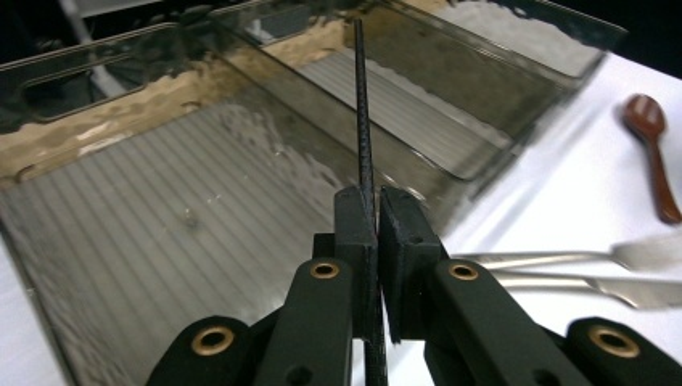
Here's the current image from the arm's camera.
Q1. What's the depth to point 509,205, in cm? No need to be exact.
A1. 29 centimetres

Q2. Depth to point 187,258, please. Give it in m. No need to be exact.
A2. 0.23 metres

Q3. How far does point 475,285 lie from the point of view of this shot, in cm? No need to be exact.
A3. 7 centimetres

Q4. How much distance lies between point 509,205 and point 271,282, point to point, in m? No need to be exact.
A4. 0.20 metres

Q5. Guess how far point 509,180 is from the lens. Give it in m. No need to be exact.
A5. 0.31 metres

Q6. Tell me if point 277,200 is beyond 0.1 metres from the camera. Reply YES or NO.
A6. YES

